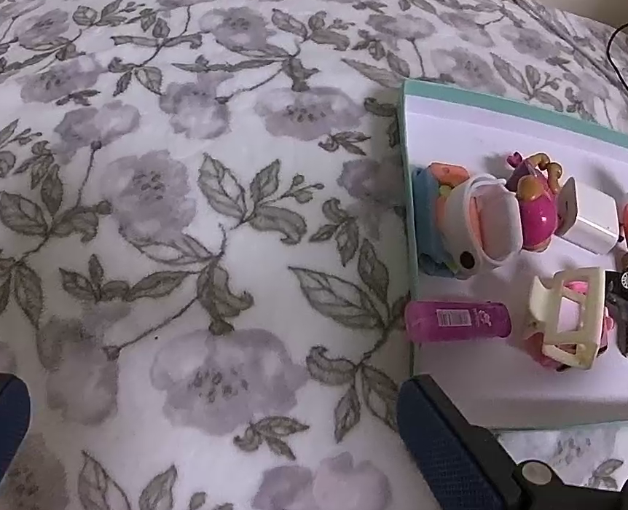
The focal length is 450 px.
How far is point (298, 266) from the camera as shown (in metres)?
0.259

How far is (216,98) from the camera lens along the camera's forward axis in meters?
0.316

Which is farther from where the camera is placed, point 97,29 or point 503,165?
point 97,29

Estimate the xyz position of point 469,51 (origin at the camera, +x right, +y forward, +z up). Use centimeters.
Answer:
(15.9, 38.4, 19.1)

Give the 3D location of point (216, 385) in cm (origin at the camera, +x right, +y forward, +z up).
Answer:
(-4.9, 22.0, -6.8)

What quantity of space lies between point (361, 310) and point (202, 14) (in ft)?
1.022

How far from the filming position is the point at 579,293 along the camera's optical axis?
0.253 meters

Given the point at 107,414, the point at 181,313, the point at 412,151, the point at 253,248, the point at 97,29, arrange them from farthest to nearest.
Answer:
the point at 97,29, the point at 412,151, the point at 253,248, the point at 181,313, the point at 107,414

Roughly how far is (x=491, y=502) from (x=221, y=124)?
0.288 meters

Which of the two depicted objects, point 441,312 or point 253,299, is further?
point 253,299

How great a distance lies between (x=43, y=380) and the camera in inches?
8.07

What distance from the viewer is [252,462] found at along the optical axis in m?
0.204

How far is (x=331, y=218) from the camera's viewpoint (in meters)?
0.277

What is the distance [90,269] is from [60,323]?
0.038 m

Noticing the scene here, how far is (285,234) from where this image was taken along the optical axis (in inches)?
10.55

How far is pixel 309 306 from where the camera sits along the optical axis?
0.815ft

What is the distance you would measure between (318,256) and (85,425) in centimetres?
16.1
